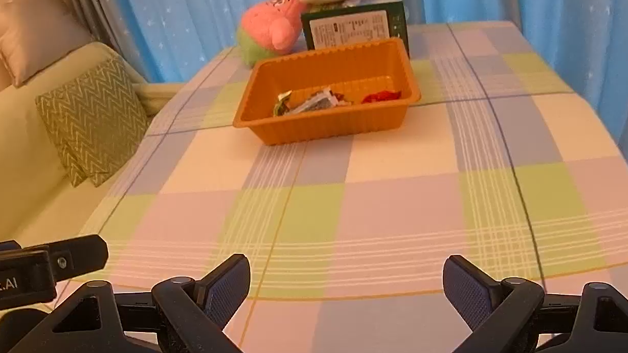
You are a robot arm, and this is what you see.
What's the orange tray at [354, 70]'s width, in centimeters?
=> roughly 27.0 centimeters
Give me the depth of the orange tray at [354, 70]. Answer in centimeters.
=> It's roughly 68.2 centimeters from the lens.
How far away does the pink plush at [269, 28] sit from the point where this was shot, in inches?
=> The camera is 30.7 inches from the pink plush at [269, 28].
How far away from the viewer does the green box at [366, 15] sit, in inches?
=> Roughly 27.4 inches from the viewpoint.
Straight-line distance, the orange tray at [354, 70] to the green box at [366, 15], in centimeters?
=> I get 12.0 centimeters.
